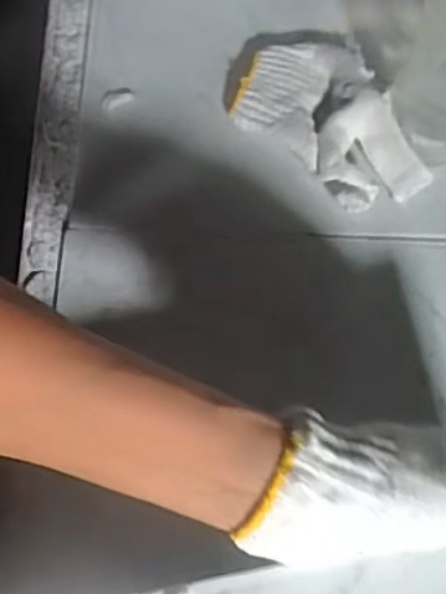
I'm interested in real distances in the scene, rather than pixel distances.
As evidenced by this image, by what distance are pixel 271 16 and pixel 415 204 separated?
0.619 ft

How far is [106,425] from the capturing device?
280mm

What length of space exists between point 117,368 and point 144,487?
1.99 inches

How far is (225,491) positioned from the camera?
0.916 feet

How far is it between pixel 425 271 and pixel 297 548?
279 mm

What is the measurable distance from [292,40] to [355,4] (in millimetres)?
60

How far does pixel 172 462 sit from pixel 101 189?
303 mm

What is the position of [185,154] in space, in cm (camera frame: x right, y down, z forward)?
(-2.8, -9.8, 53.9)

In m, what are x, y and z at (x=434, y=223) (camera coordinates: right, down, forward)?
(0.145, -0.048, 0.531)

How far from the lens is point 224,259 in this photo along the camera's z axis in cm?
50.9

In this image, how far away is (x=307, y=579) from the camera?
295mm

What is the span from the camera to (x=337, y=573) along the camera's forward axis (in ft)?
0.971

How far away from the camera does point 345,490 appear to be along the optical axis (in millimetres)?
266

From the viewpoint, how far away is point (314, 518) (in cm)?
27.1

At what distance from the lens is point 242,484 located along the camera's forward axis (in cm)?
27.7

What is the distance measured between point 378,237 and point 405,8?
18.7cm

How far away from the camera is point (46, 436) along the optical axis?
0.932 feet

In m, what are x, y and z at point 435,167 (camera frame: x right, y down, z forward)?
(0.147, -0.087, 0.541)
